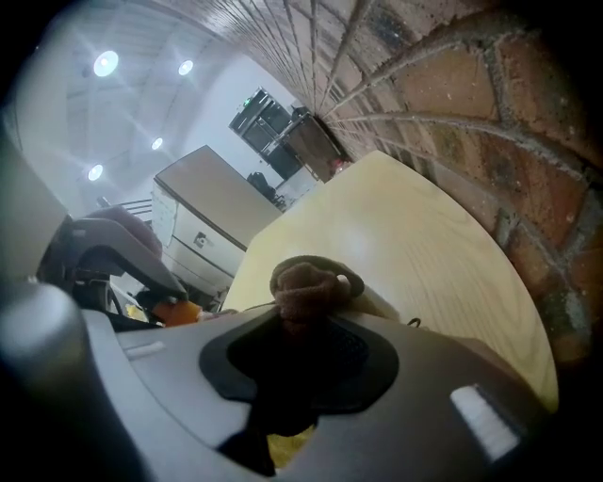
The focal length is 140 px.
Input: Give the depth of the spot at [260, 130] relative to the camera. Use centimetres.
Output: Around 390.5 centimetres.
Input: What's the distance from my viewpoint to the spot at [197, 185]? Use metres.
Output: It's about 1.378 metres away.
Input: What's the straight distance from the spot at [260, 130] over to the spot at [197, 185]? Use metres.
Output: Roughly 3.796 metres.
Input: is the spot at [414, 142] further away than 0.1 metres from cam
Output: Yes.
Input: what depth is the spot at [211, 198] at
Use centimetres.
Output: 147.9 centimetres.
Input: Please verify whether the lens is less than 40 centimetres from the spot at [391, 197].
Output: Yes.
